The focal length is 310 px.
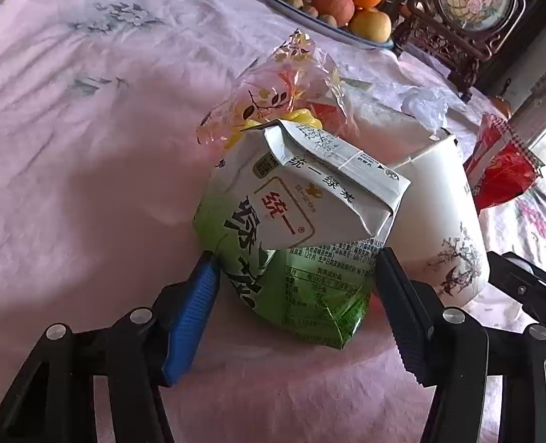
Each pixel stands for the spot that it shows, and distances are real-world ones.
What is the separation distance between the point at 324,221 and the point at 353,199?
0.01m

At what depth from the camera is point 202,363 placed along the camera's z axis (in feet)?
0.38

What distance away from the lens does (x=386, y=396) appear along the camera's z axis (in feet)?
0.44

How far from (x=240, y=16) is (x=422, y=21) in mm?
404

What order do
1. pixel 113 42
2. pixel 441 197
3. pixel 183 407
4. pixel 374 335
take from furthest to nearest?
1. pixel 113 42
2. pixel 374 335
3. pixel 441 197
4. pixel 183 407

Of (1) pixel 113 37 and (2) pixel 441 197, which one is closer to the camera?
(2) pixel 441 197

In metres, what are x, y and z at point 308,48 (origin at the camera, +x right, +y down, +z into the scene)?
(0.020, -0.101, 0.160)

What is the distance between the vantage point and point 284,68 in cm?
15.5

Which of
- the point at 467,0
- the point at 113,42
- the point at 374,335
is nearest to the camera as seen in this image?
the point at 374,335

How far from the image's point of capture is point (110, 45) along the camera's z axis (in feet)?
0.67

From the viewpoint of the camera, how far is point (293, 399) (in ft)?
0.39

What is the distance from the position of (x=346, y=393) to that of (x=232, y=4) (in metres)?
0.45

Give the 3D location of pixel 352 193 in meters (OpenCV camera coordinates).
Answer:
(0.026, -0.009, 0.098)

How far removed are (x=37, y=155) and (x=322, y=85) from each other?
6.56 inches

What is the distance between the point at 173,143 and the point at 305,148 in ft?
0.35

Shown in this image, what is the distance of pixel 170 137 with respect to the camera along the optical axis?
0.18 meters

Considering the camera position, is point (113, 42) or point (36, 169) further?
point (113, 42)

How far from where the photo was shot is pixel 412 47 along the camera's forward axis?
0.60 meters

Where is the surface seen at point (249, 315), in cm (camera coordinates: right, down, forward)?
(-1.1, 4.3, 13.7)

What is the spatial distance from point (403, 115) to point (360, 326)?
0.508ft

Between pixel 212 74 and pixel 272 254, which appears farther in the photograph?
pixel 212 74

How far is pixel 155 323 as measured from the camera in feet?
0.25

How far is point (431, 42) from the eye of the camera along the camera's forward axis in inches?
20.30
